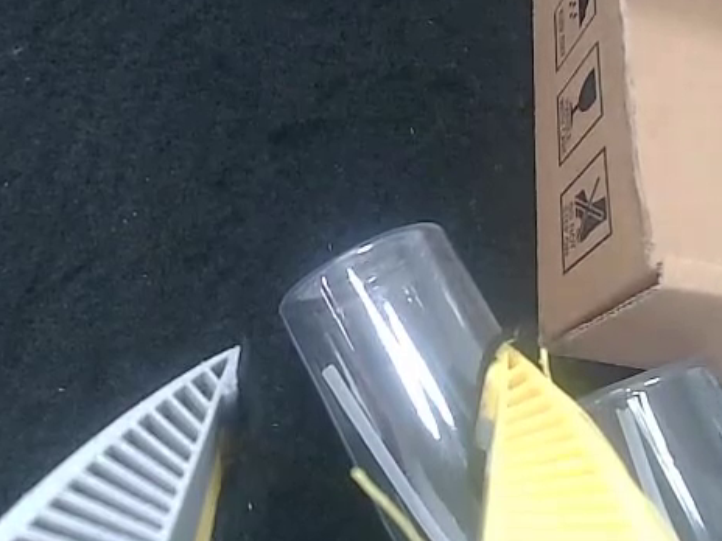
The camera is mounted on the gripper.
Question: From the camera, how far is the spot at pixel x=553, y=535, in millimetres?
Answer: approximately 88 millimetres

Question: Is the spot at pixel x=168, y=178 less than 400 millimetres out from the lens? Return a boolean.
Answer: true

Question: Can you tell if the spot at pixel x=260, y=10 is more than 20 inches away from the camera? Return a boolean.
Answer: false

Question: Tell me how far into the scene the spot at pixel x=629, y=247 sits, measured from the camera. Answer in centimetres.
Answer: approximately 15.2 centimetres

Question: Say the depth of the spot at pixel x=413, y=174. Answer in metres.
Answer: approximately 0.211 metres

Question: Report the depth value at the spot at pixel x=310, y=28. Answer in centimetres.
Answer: approximately 22.5 centimetres

